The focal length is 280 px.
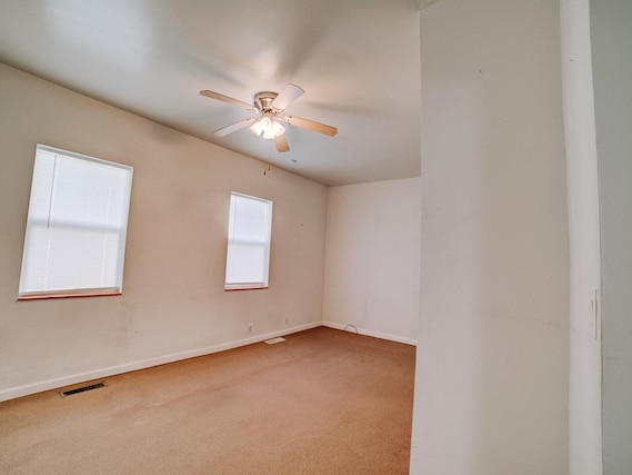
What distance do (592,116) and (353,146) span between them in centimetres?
298

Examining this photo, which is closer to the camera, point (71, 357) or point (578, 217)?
point (578, 217)

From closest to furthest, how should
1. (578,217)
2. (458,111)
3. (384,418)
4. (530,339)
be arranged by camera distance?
(578,217), (530,339), (458,111), (384,418)

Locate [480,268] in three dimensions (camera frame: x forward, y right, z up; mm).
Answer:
(1124, 678, -127)

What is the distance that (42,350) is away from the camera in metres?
2.47

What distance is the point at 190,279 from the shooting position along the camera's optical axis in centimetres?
347

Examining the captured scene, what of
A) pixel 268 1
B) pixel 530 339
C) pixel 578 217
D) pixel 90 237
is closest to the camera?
pixel 578 217

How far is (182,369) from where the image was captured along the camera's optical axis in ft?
10.1

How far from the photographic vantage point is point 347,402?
2.52 meters

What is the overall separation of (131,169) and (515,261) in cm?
348

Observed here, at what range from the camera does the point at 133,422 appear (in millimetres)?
2109

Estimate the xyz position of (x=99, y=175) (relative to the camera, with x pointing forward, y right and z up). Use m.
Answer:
(2.84, -2.18, 0.63)

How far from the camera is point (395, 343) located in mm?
4548

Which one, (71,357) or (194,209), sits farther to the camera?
(194,209)

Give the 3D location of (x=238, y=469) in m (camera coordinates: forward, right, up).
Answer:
(1.66, -0.46, -1.38)

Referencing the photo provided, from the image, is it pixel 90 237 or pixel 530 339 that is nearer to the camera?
pixel 530 339

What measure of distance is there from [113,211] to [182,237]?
0.73 meters

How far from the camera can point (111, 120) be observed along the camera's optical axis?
2.85m

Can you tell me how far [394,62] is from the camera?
197cm

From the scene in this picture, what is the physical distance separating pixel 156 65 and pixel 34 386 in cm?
286

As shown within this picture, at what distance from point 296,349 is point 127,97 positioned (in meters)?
3.52

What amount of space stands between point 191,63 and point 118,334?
8.76 feet

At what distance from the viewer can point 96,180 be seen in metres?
2.83
